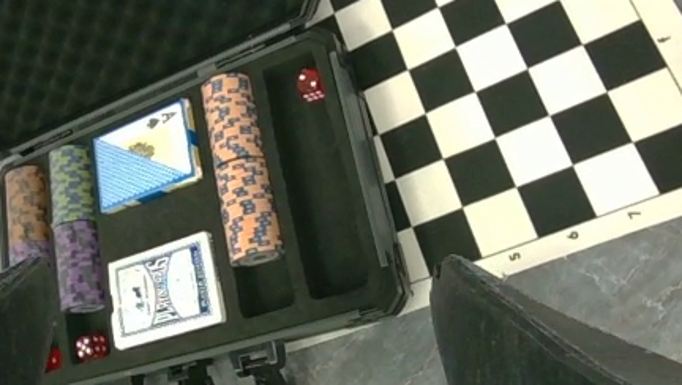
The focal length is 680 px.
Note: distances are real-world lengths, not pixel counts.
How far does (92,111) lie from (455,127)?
29.3 centimetres

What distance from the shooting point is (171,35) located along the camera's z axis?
0.525 metres

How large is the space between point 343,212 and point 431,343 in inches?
4.17

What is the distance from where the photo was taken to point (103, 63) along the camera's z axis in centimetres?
54.3

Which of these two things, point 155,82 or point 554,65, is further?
point 155,82

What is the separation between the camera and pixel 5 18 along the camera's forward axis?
53.1 cm

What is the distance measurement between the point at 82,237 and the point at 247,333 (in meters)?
0.162

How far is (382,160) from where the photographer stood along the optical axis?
509 millimetres

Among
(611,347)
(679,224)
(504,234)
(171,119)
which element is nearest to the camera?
(611,347)

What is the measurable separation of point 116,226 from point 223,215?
0.105m

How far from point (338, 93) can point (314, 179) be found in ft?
0.204

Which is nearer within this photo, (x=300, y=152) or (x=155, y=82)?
(x=300, y=152)

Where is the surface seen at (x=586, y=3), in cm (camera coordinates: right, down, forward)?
(16.2, -12.7, 48.2)

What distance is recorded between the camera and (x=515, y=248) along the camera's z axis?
464 mm

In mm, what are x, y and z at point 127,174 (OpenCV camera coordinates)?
(-167, -14, 514)

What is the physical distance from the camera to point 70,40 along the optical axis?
53.6 cm

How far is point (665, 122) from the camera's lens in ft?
1.473

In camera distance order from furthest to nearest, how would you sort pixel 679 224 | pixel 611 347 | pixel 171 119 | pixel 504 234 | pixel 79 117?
pixel 79 117 > pixel 171 119 > pixel 504 234 > pixel 679 224 > pixel 611 347

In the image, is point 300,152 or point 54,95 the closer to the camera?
point 300,152

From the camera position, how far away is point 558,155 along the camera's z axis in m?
0.467

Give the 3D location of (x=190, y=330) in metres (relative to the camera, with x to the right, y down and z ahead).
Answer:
(-0.106, 0.097, 0.468)

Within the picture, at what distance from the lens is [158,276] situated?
0.486 m

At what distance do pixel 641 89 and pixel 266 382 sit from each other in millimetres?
309
